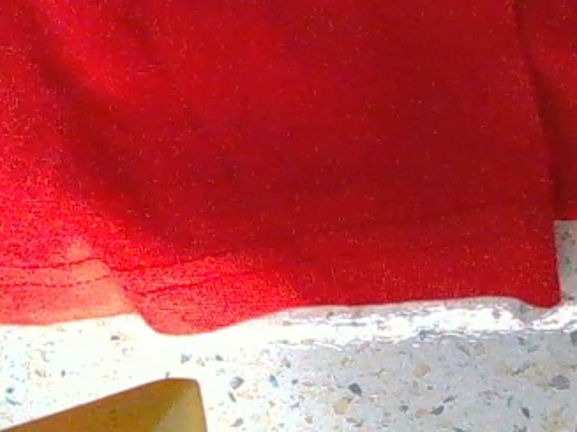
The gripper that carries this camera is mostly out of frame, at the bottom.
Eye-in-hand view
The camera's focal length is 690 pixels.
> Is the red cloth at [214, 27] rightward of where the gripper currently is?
no
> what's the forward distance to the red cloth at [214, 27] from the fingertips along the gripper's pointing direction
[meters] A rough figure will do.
0.05 m
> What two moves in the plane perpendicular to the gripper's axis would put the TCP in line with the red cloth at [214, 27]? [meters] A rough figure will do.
0.03 m to the left, 0.04 m up
